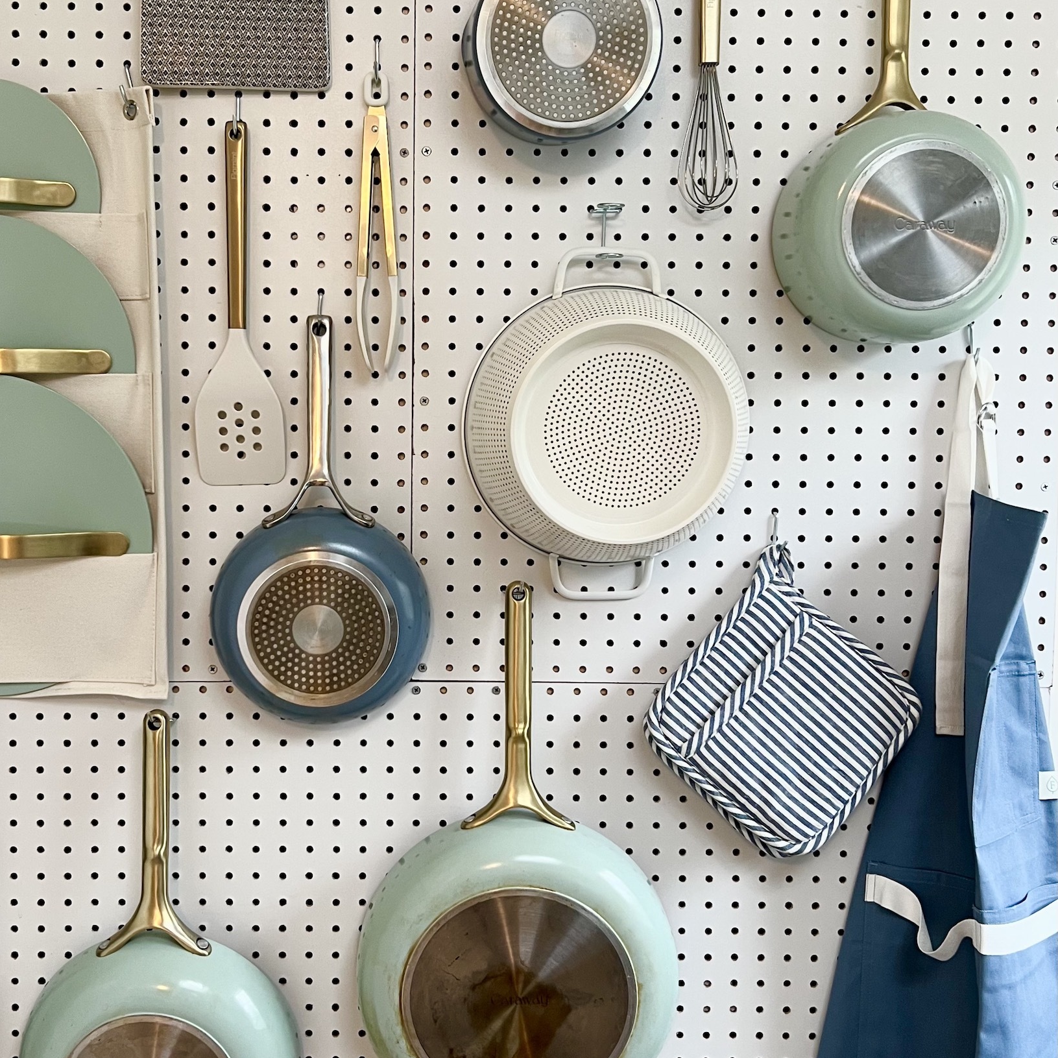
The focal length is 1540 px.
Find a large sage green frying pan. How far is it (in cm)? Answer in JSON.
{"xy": [519, 957], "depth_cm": 140.2}
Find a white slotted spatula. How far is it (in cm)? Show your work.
Position in the image: (239, 372)
Opposite edges: (235, 116), (239, 486)
Size in pixels = √((239 - 235)² + (486 - 116)²) = 370 px
True size ≈ 35.0 cm
Distance = focal length · true size / size in pixels = 1540 · 35.0 / 370 = 145.7 cm
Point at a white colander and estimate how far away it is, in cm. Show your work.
Position in the image: (605, 422)
Opposite edges: (581, 599), (630, 256)
Size in pixels = √((630 - 581)² + (599 - 256)²) = 346 px
True size ≈ 31.3 cm
Distance = focal length · true size / size in pixels = 1540 · 31.3 / 346 = 139.3 cm
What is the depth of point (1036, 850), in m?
1.439
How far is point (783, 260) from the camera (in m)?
1.443
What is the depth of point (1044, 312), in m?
1.476
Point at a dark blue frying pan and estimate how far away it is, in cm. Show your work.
Position in the image: (318, 591)
Opposite edges: (318, 720), (322, 298)
Size in pixels = √((322 - 318)² + (720 - 298)²) = 422 px
True size ≈ 38.9 cm
Distance = focal length · true size / size in pixels = 1540 · 38.9 / 422 = 142.0 cm
